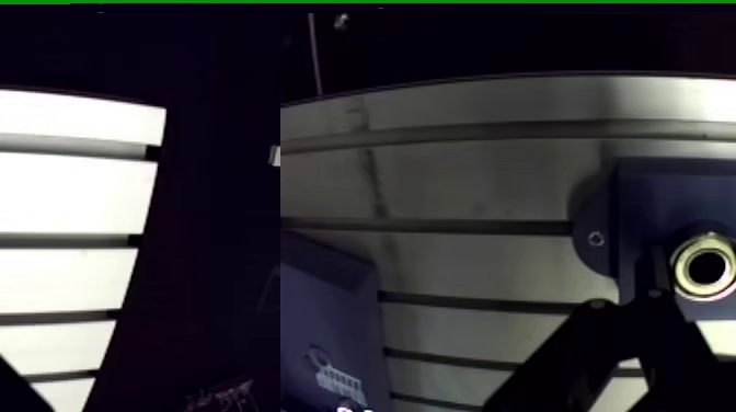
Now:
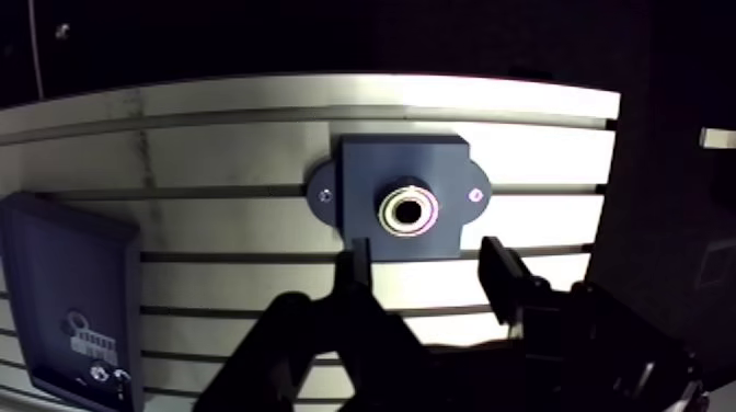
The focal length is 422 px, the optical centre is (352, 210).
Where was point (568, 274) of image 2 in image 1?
hidden
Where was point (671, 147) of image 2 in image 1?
hidden
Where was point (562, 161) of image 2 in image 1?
hidden
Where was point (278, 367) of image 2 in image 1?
on the gripper
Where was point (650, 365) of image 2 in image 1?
on the gripper
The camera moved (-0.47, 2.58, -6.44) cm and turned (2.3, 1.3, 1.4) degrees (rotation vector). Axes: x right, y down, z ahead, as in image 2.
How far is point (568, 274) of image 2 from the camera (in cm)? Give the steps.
In image 1: hidden, so can't triangulate
Depth ≈ 30.2 cm
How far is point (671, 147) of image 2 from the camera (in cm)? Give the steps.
In image 1: hidden, so can't triangulate
Depth ≈ 120.8 cm
